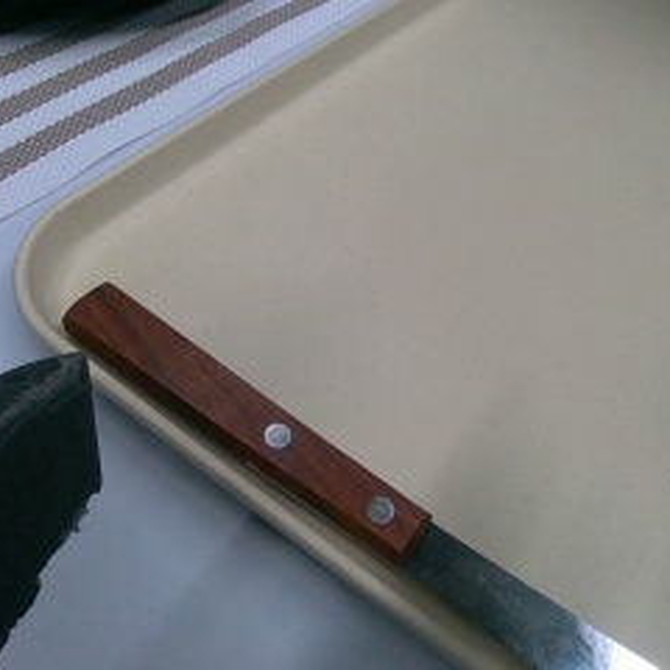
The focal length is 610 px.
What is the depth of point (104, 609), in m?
0.12
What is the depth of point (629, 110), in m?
0.26
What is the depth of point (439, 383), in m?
0.16
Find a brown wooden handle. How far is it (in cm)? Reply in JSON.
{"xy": [127, 336], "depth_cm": 14.5}
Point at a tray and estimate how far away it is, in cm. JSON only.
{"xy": [540, 199], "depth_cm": 21.2}
